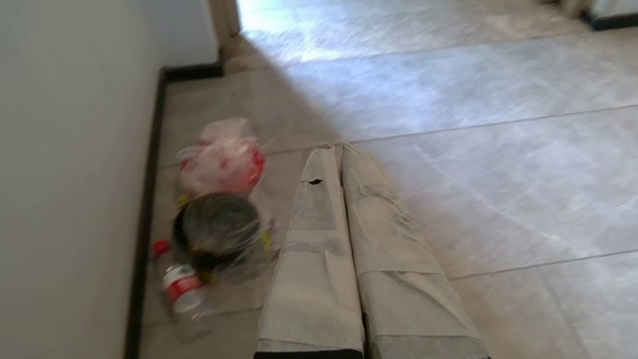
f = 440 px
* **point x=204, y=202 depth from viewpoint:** 90.0 centimeters
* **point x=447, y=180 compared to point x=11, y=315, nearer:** point x=11, y=315
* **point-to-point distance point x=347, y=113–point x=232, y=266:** 54.8 centimeters
